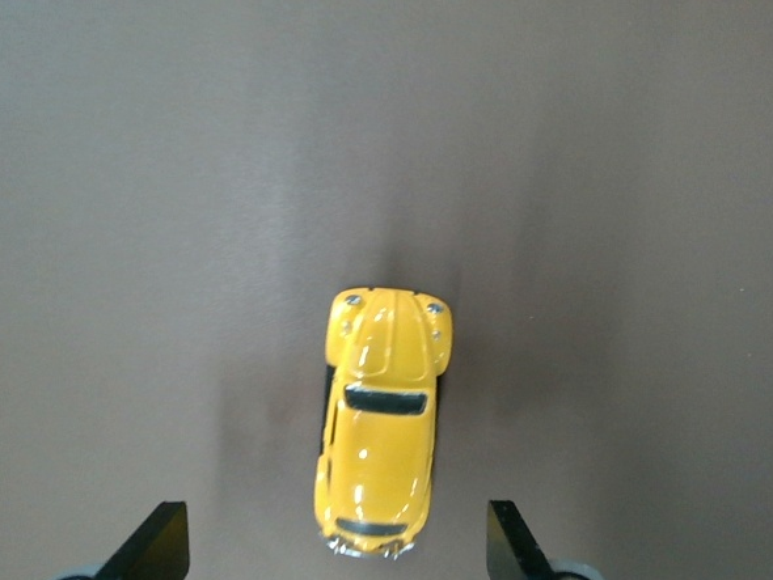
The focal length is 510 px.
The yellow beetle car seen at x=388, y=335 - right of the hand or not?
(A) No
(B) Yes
(B)
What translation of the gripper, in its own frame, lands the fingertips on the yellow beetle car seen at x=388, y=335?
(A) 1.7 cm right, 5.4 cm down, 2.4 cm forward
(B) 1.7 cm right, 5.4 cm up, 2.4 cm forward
(B)
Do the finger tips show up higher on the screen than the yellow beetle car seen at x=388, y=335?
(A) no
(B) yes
(A)
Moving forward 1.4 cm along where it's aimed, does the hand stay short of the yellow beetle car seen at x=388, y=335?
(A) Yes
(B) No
(A)
